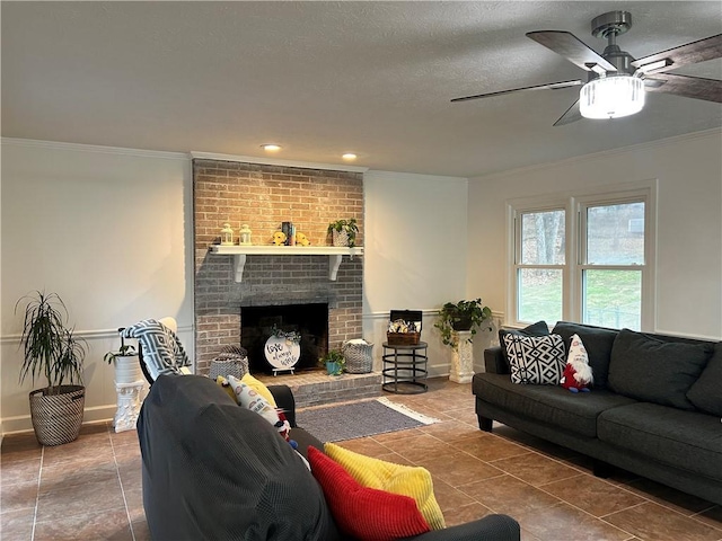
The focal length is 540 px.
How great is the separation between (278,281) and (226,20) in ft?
11.2

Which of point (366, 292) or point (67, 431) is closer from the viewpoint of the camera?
point (67, 431)

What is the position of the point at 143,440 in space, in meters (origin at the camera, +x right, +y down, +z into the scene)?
(-1.04, 0.82, 2.60)

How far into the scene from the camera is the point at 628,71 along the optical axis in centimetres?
213

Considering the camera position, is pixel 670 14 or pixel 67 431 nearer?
pixel 670 14

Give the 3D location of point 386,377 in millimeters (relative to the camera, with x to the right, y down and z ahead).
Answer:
(279, 1173, 5965)

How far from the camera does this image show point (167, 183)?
4.88 m

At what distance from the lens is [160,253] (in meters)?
4.86

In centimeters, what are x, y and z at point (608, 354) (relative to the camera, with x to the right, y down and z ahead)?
(181, 62, 397)

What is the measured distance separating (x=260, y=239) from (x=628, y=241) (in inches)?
133

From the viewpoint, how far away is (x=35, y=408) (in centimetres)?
404

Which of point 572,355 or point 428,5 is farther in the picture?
point 572,355

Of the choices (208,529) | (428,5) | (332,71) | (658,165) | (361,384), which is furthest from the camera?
(361,384)

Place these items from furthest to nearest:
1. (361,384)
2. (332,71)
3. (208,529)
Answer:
(361,384) → (332,71) → (208,529)

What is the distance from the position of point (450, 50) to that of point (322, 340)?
3800 mm

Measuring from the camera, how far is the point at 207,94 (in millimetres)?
3094

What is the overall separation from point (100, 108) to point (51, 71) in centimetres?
70

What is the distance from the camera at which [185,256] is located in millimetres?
4965

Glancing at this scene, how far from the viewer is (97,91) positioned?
304cm

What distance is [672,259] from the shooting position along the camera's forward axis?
441 centimetres

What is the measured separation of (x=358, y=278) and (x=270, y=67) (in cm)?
335

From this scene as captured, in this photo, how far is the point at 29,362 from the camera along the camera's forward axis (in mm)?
4320

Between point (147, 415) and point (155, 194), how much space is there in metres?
2.86
